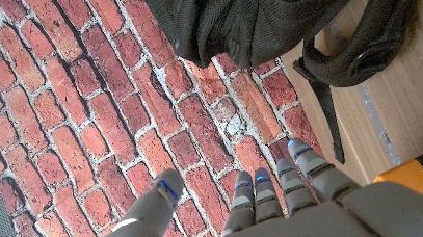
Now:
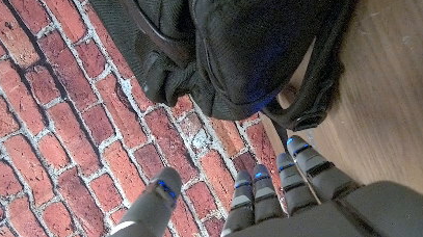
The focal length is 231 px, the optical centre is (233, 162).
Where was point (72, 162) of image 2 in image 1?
[110, 151]
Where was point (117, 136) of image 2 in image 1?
[152, 125]
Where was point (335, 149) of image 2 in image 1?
[403, 101]
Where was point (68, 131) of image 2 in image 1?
[107, 121]
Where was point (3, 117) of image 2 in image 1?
[51, 110]
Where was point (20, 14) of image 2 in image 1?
[66, 11]
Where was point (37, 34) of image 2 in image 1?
[81, 30]
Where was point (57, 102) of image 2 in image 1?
[97, 93]
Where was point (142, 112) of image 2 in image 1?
[176, 100]
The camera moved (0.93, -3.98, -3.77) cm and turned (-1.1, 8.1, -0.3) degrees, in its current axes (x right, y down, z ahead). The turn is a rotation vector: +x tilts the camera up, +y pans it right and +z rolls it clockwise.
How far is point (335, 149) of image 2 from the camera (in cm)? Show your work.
Match in image 1: (403, 101)
Lens distortion: small, but non-square pixels can throw off triangulation
Depth ≈ 27.4 cm
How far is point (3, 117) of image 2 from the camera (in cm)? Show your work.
Match in image 1: (51, 110)
Lens distortion: small
Corrected for the turn = (51, 110) rotated by (1.1, -8.1, 0.3) degrees = (-10, 97)
Disparity in y = 97 - 117 = -20 px
Pixels from centre = 97 - 162 = -65 px
Depth = (focal length × move down - pixels from centre × move ahead) / disparity = (231 × (-3.98) - (-65) × (-3.77)) / (-20) = (-919.38 - 245.05) / (-20) = -1164.43 / (-20) = 58.2 cm
